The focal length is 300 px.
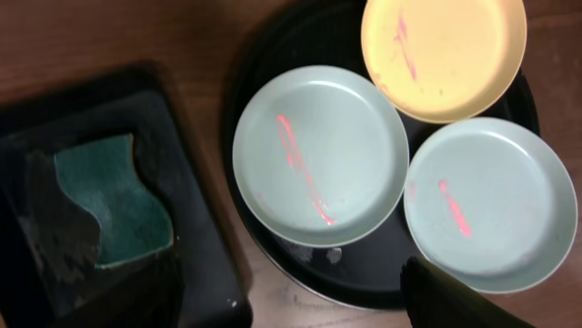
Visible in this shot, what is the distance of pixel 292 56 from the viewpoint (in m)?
0.324

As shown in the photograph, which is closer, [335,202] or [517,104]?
[335,202]

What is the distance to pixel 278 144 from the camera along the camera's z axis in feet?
1.036

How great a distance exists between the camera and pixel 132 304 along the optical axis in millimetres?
66

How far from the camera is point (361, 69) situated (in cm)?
33.4

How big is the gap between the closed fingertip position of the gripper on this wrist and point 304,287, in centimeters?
22.3

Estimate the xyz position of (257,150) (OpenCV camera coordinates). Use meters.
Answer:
(-0.037, -0.014, 0.311)

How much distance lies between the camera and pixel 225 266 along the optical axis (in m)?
0.303

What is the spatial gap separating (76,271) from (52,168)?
104 millimetres

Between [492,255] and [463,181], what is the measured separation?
0.291ft

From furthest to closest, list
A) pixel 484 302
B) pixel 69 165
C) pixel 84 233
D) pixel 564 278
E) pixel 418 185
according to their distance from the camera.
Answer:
1. pixel 564 278
2. pixel 418 185
3. pixel 84 233
4. pixel 69 165
5. pixel 484 302

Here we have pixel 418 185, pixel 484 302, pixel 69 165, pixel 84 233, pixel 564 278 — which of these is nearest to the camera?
pixel 484 302

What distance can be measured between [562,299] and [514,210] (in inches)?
5.17

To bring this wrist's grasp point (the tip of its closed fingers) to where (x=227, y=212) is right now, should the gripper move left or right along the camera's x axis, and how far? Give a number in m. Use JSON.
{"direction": "left", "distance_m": 0.067}

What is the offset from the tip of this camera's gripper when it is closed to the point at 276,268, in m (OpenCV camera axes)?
(-0.016, 0.076, 0.216)

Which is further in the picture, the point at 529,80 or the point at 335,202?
the point at 529,80

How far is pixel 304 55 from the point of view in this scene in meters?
0.326

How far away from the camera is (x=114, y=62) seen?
302 mm

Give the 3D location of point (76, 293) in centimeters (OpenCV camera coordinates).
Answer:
(-20.9, 12.5, 28.2)

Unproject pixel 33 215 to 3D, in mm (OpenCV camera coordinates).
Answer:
(-250, 49, 281)

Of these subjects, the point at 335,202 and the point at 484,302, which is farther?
the point at 335,202

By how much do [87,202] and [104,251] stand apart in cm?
4.7

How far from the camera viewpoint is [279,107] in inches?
12.44

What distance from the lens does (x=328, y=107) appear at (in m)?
0.325

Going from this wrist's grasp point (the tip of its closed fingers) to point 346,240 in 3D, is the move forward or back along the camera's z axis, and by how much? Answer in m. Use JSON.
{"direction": "forward", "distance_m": 0.211}

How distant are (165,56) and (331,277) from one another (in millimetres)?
293

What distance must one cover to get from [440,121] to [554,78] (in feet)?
0.607
